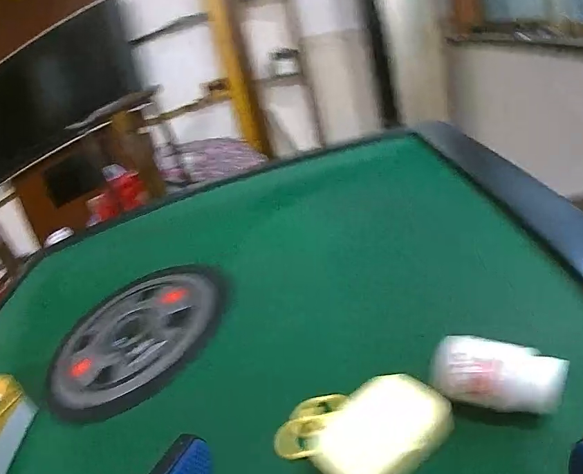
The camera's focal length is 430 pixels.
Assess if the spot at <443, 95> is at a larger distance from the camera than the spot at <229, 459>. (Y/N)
Y
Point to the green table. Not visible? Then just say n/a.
<325, 261>
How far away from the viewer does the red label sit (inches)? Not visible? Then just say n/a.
approximately 7.3 inches
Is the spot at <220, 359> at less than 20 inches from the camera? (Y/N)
Y
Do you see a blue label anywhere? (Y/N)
N
